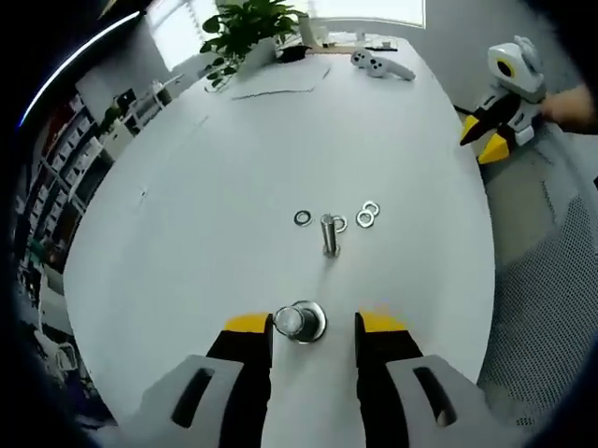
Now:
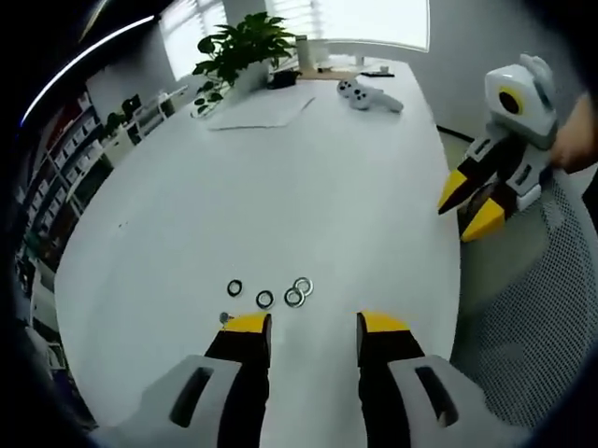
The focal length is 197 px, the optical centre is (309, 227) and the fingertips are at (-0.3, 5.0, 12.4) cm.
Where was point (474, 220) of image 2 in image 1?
[487, 147]
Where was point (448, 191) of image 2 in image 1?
[466, 129]
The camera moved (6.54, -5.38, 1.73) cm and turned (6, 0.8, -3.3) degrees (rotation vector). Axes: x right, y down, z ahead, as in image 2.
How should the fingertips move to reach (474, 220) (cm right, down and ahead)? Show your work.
Same point in image 1: (487, 147)
Lens distortion: too large to triangulate
Estimated depth ≈ 13.1 cm
Right of the camera ≈ 14.7 cm
Down from the camera ≈ -0.6 cm
Offset = (right, down, depth) - fingertips = (14.7, -0.6, 13.1) - (-0.3, 5.0, 12.4) = (15.0, -5.6, 0.7) cm
Between the fingers? no
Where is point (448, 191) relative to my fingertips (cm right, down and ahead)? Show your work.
Same point in image 1: (466, 129)
Lens distortion: too large to triangulate
Estimated depth ≈ 16.0 cm
Right of the camera ≈ 13.8 cm
Down from the camera ≈ -3.6 cm
Offset = (right, down, depth) - fingertips = (13.8, -3.6, 16.0) - (-0.3, 5.0, 12.4) = (14.1, -8.6, 3.6) cm
Between the fingers? no
